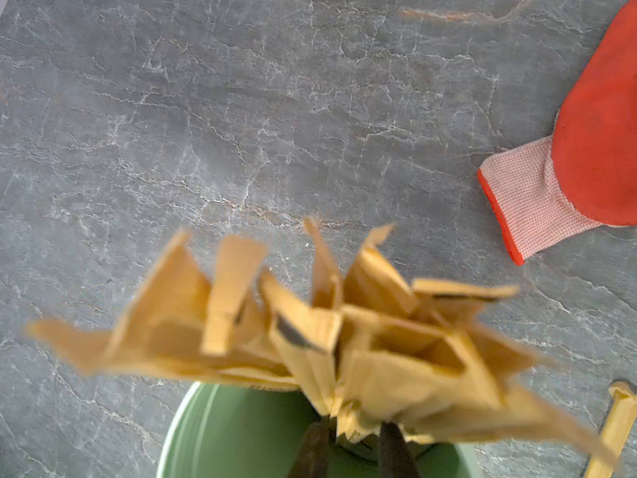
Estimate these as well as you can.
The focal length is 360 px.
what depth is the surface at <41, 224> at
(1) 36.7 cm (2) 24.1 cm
1
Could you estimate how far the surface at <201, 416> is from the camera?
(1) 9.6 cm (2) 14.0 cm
2
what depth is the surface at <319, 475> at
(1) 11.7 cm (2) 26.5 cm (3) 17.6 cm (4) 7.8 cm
4
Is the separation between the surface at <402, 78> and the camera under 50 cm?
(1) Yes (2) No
1
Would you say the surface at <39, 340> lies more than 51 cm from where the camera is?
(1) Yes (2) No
2
